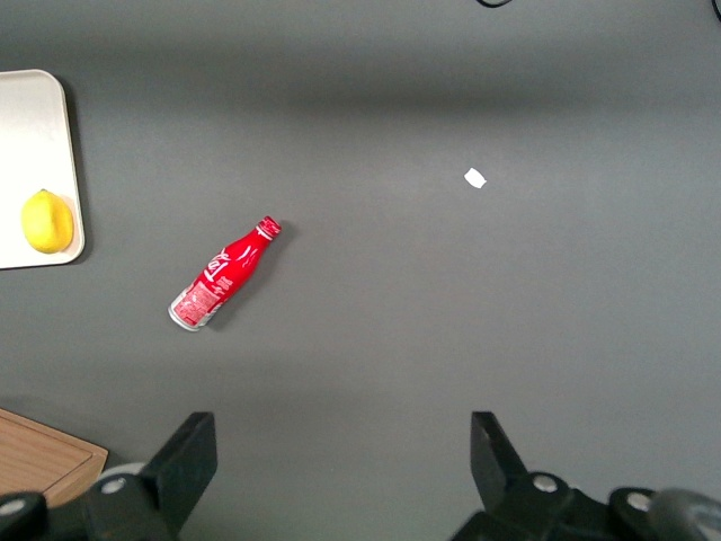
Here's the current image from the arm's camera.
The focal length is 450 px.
Q: Give me the depth of the point at <446, 198>. Report lengths in cm. Roughly is fine.
A: around 58cm
Q: Distance of the point at <291, 499> relative to the point at <540, 491> (cm)? Roughly is fine.
A: around 62cm
Q: Report the depth value at the point at <540, 491>. Report lengths in cm. Roughly is fine.
A: around 10cm
Q: Length of the straight line joining the point at <243, 484> and the point at <437, 415> (cm)? Roughly is fine.
A: around 29cm
Q: What's the distance between the point at <290, 375> and the point at <595, 106> (cm)? Roughly is fine.
A: around 53cm
Q: Tell me the distance from the viewpoint to the point at <290, 375>. Report lengths in cm. Roughly is fine.
A: around 61cm
Q: Please report the distance between the lens and the point at <595, 106>. Report lengths in cm. Roughly is fine.
A: around 57cm
Q: What's the distance from my viewpoint to the point at <291, 499> (cm)? Roughly is fine.
A: around 63cm
